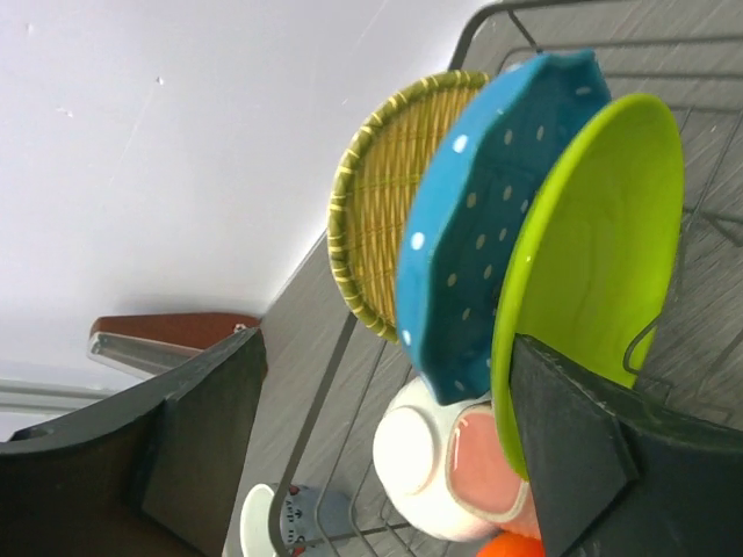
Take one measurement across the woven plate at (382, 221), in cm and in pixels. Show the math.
Physical size ≈ 14.0 cm
Edges: (349, 306), (430, 75)
Size in the image = √((430 - 349)² + (306 - 75)²) = 245 px
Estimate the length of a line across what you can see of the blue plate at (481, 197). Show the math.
Physical size ≈ 15.0 cm
Edges: (419, 374), (551, 54)
Size in the image = √((551 - 419)² + (374 - 54)²) = 346 px
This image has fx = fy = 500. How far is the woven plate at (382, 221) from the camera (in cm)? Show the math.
Depth = focal length · physical size / size in the image = 500 · 14.0 / 245 = 28.6 cm
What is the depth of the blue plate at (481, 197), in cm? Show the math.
Depth = focal length · physical size / size in the image = 500 · 15.0 / 346 = 21.7 cm
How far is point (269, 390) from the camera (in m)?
0.637
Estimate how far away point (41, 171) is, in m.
0.487
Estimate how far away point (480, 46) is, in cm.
49.0
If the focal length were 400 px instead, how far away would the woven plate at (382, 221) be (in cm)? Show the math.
Depth = focal length · physical size / size in the image = 400 · 14.0 / 245 = 22.9 cm
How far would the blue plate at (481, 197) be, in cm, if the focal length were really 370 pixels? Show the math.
Depth = focal length · physical size / size in the image = 370 · 15.0 / 346 = 16.0 cm
